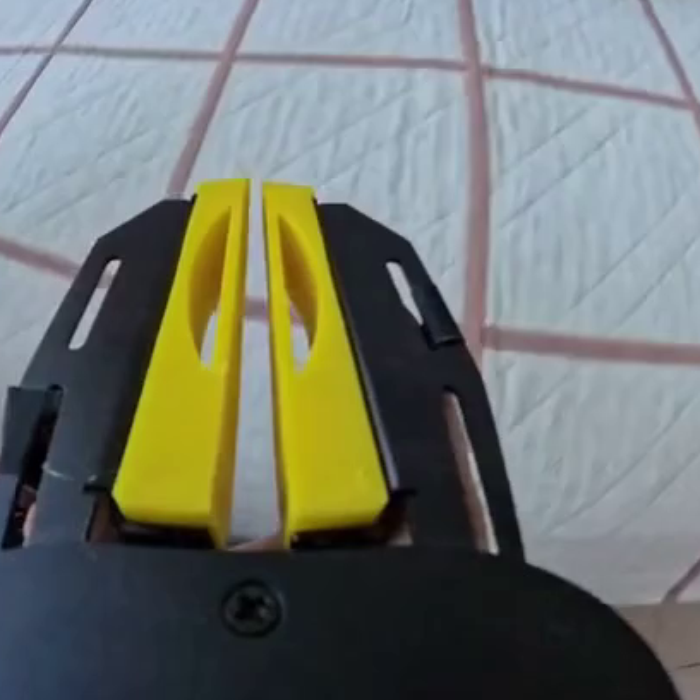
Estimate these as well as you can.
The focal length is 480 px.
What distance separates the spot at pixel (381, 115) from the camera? 30.7 cm
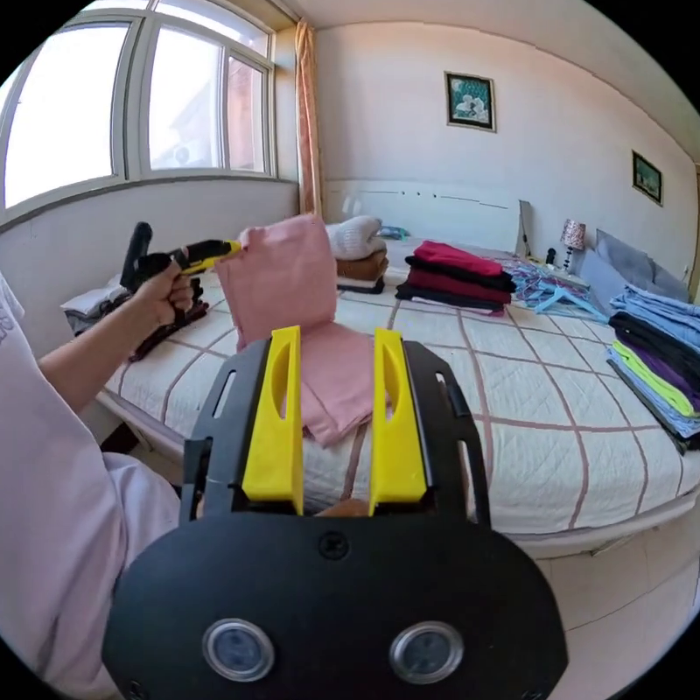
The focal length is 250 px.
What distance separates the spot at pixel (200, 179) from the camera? 107.8 cm
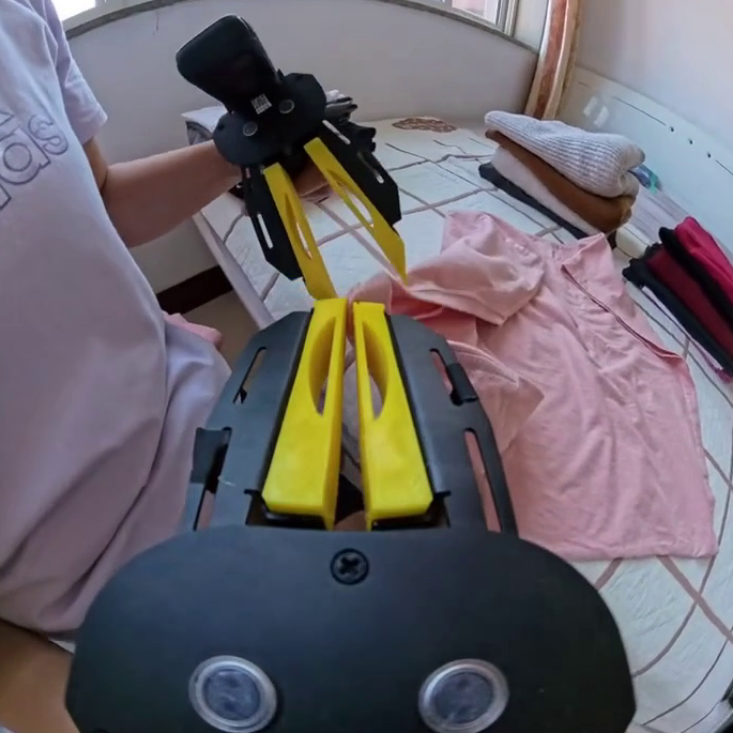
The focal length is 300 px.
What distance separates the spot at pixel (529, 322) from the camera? 38.8 cm
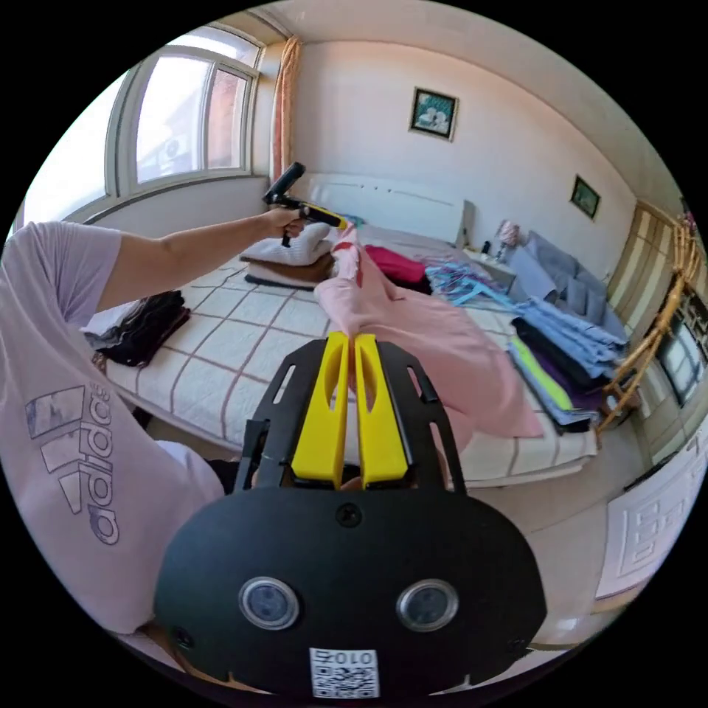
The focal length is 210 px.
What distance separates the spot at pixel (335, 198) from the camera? 198.5 cm
